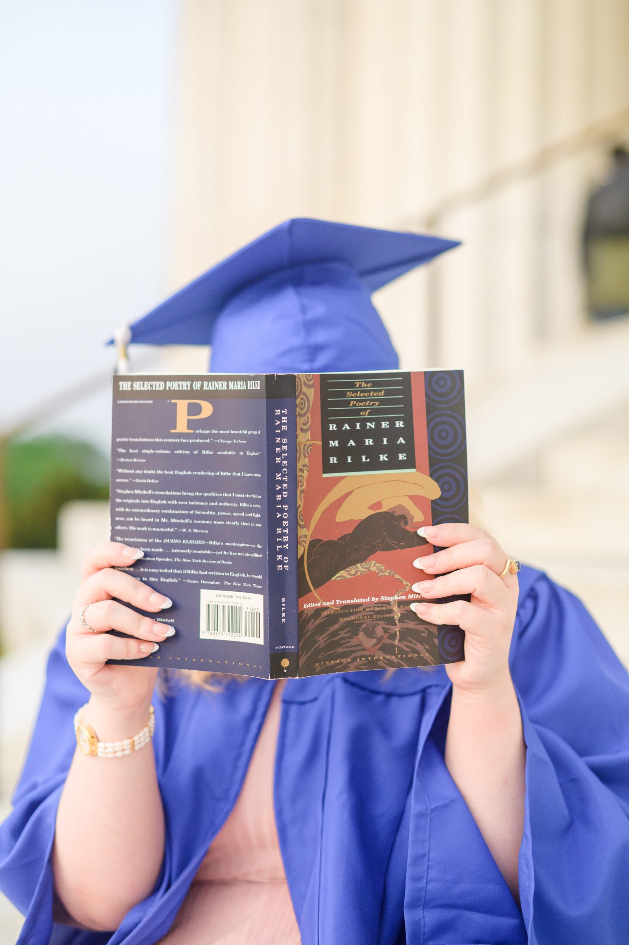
**Question:** Of the book front cover and the graduation cap, which sits deeper in the scene? Tell me briefly.
**Answer:** Farther: the graduation cap

**Question:** What's the 3D distance the pearl bracelet at (110, 746) to the book front cover at (373, 515)? Tell me briefly.
**Answer:** Just about 26.6 centimetres.

**Question:** How far off is the pearl bracelet from whoever took this picture? Answer in a sentence.
**Answer:** It's about 70.9 centimetres away.

**Question:** How far away does the book spine sit from the point where this was shot? Answer in a sentence.
**Answer:** Its depth is about 63.8 centimetres.

**Question:** Please report the distance between the lens and the paperback book. Answer in a sentence.
**Answer:** I'd estimate 63.9 centimetres.

**Question:** Pixel (354, 340) farther than pixel (486, 616) by? Tell me briefly.
**Answer:** Around 9.8 centimetres, I think.

**Question:** What's the range from the camera to pixel (339, 644)? Tell me briefly.
**Answer:** Estimated at 64.6 centimetres.

**Question:** At what distance from the camera does pixel (577, 799) appear? Answer in a sentence.
**Answer:** It's about 71.6 centimetres away.

